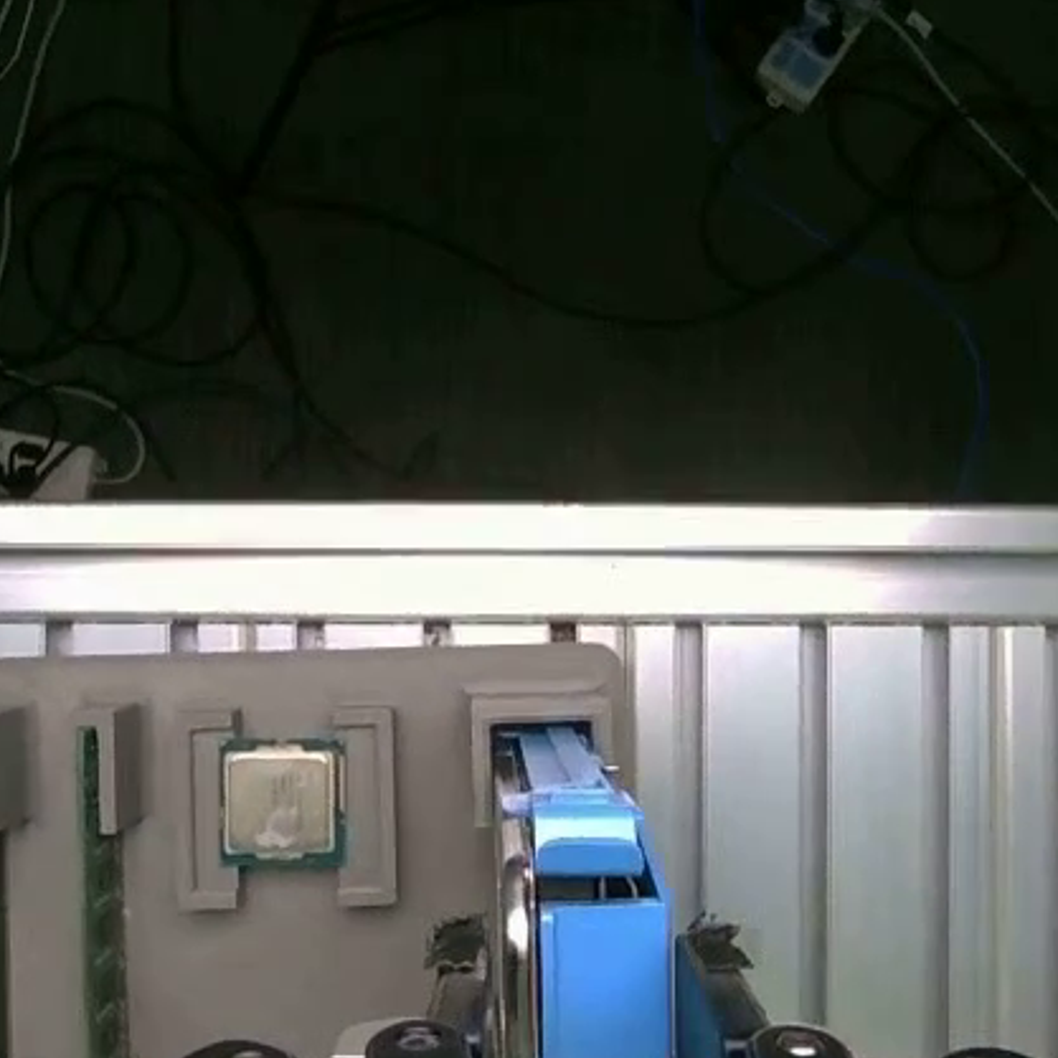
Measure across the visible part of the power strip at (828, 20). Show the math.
True span ≈ 7.0 cm
Edges: (804, 3), (856, 40)
Apparent span = √((856 − 804)² + (40 − 3)²) = 64 px
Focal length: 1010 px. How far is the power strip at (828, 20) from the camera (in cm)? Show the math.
Depth = focal length × true span ÷ apparent span = 1010 × 7.0 ÷ 64 = 110.5 cm
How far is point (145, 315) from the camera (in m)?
1.118
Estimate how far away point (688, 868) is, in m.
0.315
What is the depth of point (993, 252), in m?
1.125
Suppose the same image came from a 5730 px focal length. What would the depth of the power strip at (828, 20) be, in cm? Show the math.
Depth = focal length × true span ÷ apparent span = 5730 × 7.0 ÷ 64 = 626.7 cm
